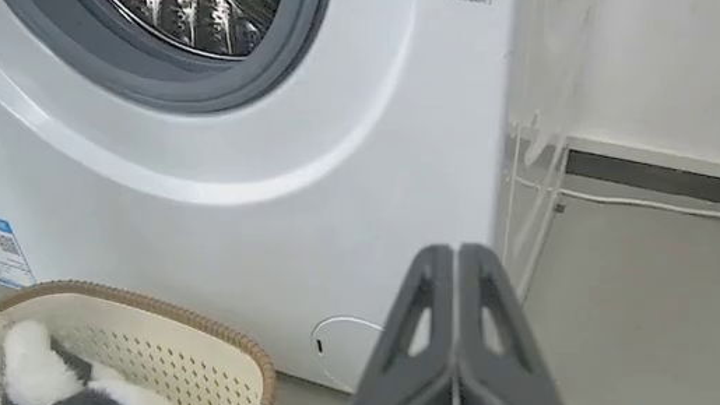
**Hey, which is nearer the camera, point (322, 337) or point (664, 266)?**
point (322, 337)

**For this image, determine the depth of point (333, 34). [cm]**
49.4 centimeters

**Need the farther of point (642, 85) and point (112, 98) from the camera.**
point (642, 85)

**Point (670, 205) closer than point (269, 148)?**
no

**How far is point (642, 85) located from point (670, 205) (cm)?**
18.5 centimeters

